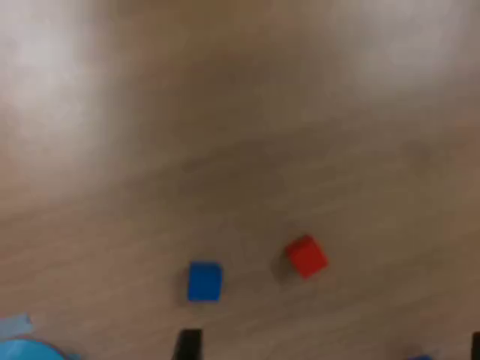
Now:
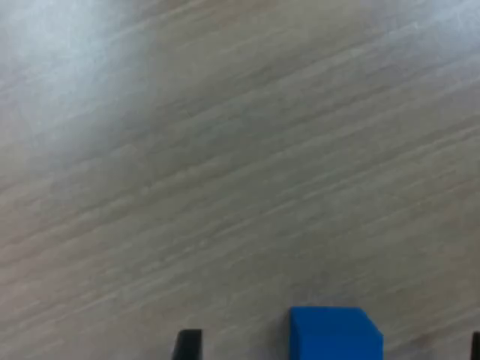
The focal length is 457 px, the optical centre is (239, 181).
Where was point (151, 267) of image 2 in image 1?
[131, 241]
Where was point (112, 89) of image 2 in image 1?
[121, 164]
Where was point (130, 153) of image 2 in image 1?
[126, 192]
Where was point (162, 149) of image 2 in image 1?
[141, 192]
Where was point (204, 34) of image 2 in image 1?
[163, 145]
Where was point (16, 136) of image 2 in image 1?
[77, 181]
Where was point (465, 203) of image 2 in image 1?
[265, 224]
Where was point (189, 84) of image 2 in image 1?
[155, 165]
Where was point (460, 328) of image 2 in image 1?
[259, 274]
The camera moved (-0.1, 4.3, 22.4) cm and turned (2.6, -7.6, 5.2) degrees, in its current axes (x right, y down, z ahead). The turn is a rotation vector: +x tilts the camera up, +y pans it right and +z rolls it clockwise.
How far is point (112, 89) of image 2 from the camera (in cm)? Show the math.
In image 1: (121, 164)
Lens distortion: small
Corrected for the turn = (121, 164) rotated by (-2.6, 7.6, -5.2) degrees = (184, 193)
Parallax in y = 193 − 89 = 104 px
Pixels from centre = 193 − 181 = 12 px
Depth = (focal length × move down − pixels from centre × move ahead) ÷ parallax = (457 × 4.3 − 12 × 22.4) ÷ 104 = (1965.1 − 268.8) ÷ 104 = 1696.3 ÷ 104 = 16.3 cm
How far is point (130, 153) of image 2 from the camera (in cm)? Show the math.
In image 1: (126, 192)
Lens distortion: small
Corrected for the turn = (126, 192) rotated by (-2.6, 7.6, -5.2) degrees = (191, 220)
Parallax in y = 220 − 153 = 67 px
Pixels from centre = 220 − 181 = 39 px
Depth = (focal length × move down − pixels from centre × move ahead) ÷ parallax = (457 × 4.3 − 39 × 22.4) ÷ 67 = (1965.1 − 873.6) ÷ 67 = 1091.5 ÷ 67 = 16.3 cm
